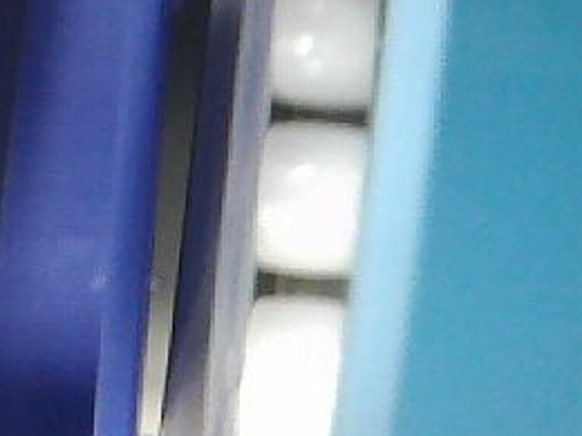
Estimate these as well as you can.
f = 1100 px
depth of the point at [263, 336]: 232mm
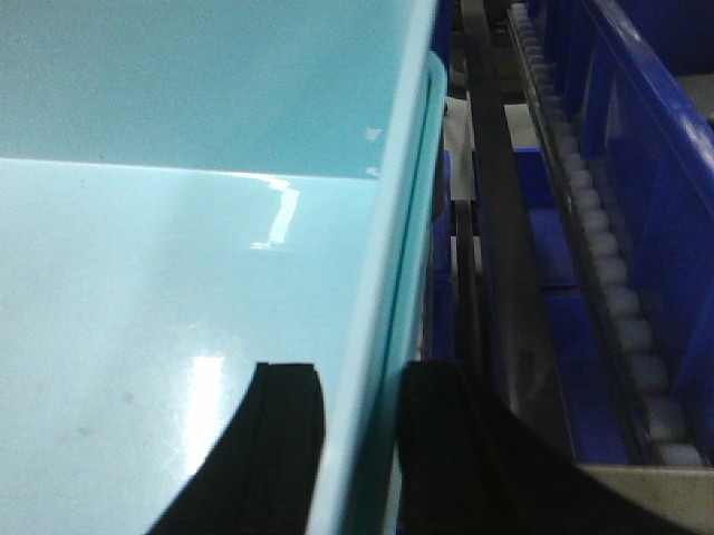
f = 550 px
depth of the point at [447, 404]: 97mm
